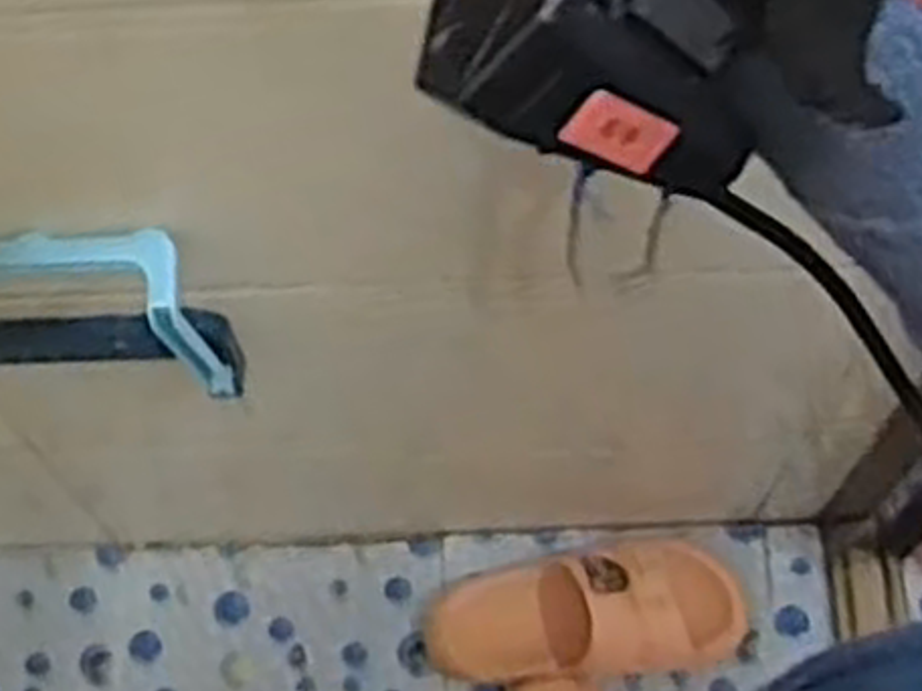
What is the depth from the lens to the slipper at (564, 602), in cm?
141.4
